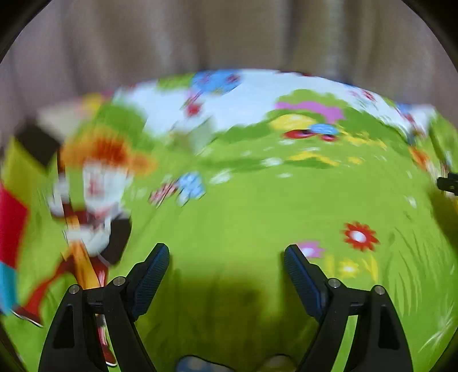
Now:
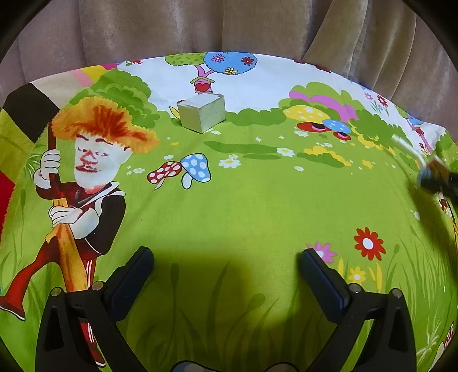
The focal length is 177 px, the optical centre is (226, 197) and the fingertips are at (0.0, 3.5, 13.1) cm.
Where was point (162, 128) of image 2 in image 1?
[160, 151]
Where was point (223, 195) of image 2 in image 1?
[215, 207]
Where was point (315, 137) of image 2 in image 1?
[301, 143]
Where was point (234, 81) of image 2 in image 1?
[222, 100]
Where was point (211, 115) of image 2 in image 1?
[204, 135]
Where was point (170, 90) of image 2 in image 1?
[164, 114]
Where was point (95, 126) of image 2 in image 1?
[99, 155]
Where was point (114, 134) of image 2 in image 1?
[116, 161]
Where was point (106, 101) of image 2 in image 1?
[106, 131]
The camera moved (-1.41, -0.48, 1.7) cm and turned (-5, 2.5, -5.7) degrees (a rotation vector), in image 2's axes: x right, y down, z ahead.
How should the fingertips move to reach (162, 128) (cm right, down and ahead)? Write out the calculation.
In image 1: (160, 151)
Lens distortion: too large to triangulate
Depth: about 20.2 cm
Right of the camera: about -8.2 cm
Down from the camera: about -8.7 cm
Offset = (right, down, depth) - fingertips = (-8.2, -8.7, 20.2) - (0.0, 3.5, 13.1) = (-8.2, -12.2, 7.1) cm
Is that point where the fingertips would close? no
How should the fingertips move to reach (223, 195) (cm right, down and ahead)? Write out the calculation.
In image 1: (215, 207)
Lens distortion: small
Corrected for the turn = (215, 207) rotated by (5, -2.5, 5.7) degrees = (207, 190)
Shift in x = 207 - 223 = -16 px
Pixels from centre = 207 - 226 = -19 px
Depth = (focal length * move right - pixels from centre * move ahead) / shift = (177 * (-1.41) - (-19) * 1.7) / (-16) = (-249.57 - (-32.3)) / (-16) = -217.27 / (-16) = 13.6 cm
Right of the camera = (x - centre x) * depth / focal length = (223 - 226) * 13.6 / 177 = -0.2 cm
Down from the camera = (y - centre y) * depth / focal length = (195 - 197) * 13.6 / 177 = -0.2 cm
Offset = (right, down, depth) - fingertips = (-0.2, -0.2, 13.6) - (0.0, 3.5, 13.1) = (-0.2, -3.7, 0.5) cm
Is that point where the fingertips would close? no
